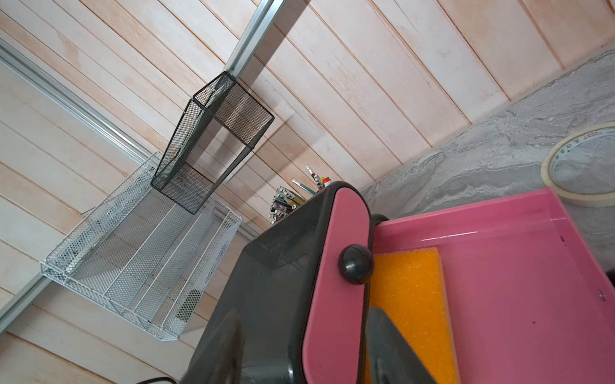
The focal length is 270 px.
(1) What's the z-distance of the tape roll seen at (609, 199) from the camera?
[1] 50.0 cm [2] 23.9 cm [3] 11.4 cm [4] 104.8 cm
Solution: [2] 23.9 cm
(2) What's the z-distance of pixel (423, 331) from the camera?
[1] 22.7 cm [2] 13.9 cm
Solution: [1] 22.7 cm
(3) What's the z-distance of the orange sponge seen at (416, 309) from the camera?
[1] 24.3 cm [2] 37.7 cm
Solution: [1] 24.3 cm
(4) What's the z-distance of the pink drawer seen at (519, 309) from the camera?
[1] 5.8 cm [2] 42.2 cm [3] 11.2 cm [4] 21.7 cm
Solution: [4] 21.7 cm
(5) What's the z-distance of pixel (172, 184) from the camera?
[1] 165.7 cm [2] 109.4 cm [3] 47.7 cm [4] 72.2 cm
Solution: [4] 72.2 cm
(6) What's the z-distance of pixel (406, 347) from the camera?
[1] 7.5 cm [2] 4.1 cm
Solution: [1] 7.5 cm
